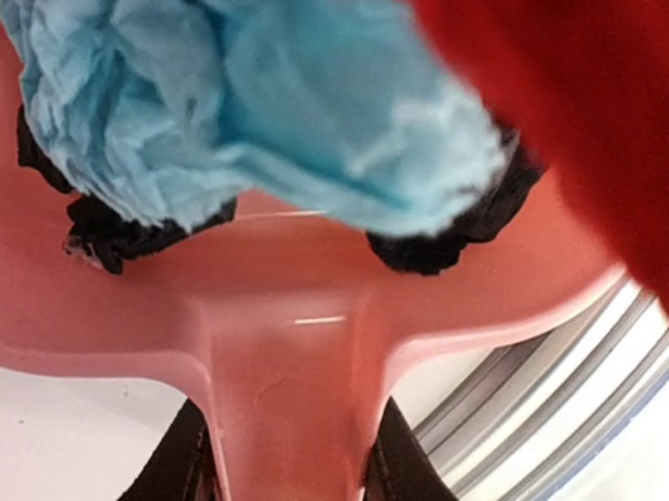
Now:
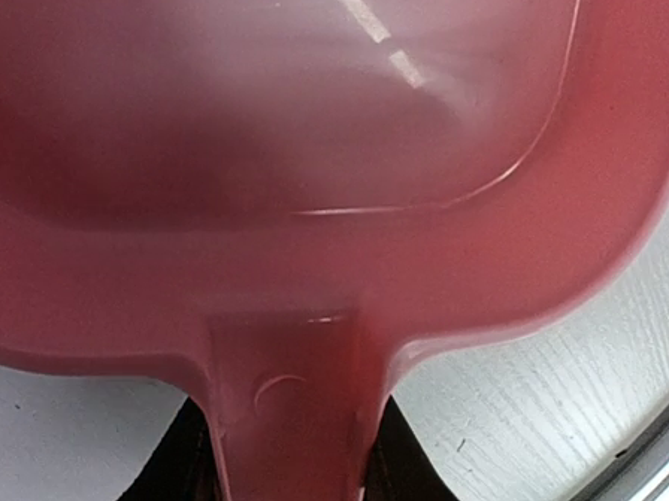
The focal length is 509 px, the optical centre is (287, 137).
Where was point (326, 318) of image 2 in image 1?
moved
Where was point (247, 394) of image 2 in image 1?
moved
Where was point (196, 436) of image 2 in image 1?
on the gripper
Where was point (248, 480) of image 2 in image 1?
on the gripper
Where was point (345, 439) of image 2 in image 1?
on the gripper
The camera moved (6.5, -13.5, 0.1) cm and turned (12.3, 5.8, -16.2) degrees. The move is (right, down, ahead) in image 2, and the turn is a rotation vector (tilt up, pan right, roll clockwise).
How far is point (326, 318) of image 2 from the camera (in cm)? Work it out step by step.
Match in image 1: it moved, so can't triangulate
Estimated depth ~ 6.8 cm
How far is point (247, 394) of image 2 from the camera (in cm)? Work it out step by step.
Match in image 1: it moved, so can't triangulate
Estimated depth ~ 6.5 cm
